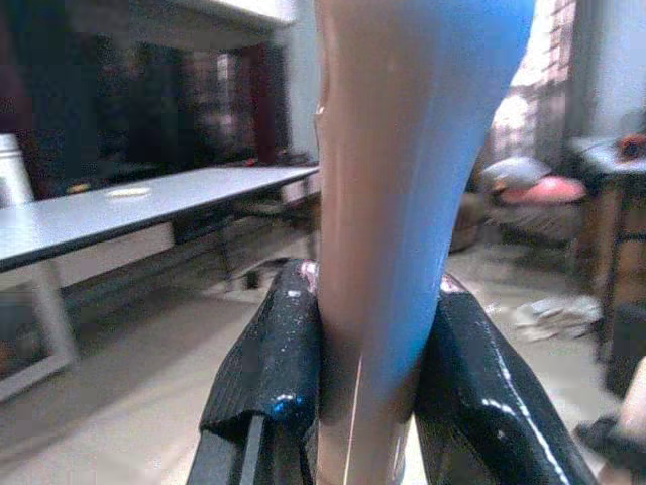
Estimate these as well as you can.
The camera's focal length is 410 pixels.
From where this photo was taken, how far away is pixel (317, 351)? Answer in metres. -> Pixel (317, 351) sits about 0.064 m away.
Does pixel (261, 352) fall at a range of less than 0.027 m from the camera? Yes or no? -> no
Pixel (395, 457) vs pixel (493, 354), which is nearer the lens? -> Pixel (493, 354), it seems.
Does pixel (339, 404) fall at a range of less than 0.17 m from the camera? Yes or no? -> yes
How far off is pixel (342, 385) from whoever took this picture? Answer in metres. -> Close to 0.071 m.
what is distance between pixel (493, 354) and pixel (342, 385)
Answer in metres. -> Around 0.025 m, point to point.
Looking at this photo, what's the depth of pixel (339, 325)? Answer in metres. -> Close to 0.066 m.
